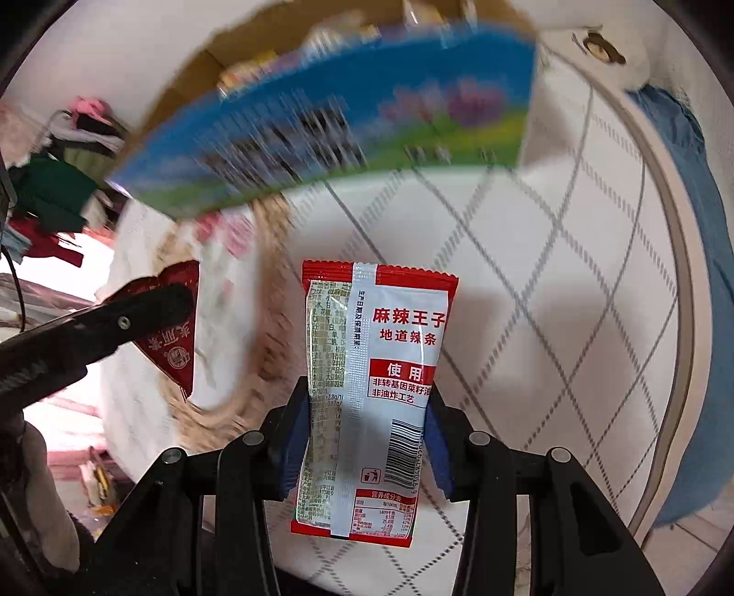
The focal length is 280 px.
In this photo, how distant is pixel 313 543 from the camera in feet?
0.54

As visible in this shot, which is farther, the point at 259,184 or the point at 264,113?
the point at 259,184

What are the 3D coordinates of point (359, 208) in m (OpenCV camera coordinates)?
(-0.003, -0.068, 0.178)

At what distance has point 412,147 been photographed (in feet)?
0.52

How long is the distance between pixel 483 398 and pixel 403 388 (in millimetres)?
61

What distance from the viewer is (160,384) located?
0.24m

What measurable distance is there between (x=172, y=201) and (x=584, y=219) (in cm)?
33.0

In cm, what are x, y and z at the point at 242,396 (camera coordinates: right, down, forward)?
(-9.2, 6.4, 19.4)

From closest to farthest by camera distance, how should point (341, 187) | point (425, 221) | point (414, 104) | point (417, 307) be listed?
point (417, 307) → point (414, 104) → point (425, 221) → point (341, 187)

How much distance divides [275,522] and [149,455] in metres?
0.20

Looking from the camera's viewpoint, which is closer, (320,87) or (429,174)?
(320,87)

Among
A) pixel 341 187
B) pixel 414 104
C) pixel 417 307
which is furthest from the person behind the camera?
pixel 341 187

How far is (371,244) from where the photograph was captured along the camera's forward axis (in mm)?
171

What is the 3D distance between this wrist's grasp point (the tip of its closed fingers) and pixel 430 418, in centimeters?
4.0

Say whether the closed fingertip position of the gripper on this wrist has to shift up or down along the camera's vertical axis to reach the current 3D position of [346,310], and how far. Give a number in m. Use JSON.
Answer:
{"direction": "up", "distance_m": 0.037}

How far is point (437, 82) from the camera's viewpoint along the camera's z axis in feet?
0.34

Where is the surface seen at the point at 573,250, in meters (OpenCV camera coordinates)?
(0.123, -0.036, 0.131)

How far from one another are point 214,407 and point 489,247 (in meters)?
0.24

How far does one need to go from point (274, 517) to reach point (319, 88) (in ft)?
0.96

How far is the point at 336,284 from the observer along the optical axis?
0.11 metres

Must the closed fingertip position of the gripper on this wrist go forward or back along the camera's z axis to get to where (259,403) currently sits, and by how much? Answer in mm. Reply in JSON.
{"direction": "forward", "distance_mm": 59}

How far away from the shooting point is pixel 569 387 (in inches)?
4.89

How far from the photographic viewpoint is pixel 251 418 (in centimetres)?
19.0

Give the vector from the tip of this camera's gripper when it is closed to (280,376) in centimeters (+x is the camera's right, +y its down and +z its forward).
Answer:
(-5.9, 0.8, 5.6)

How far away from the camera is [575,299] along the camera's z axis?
0.424 feet

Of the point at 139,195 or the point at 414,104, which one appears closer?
the point at 414,104

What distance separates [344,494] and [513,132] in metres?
0.21
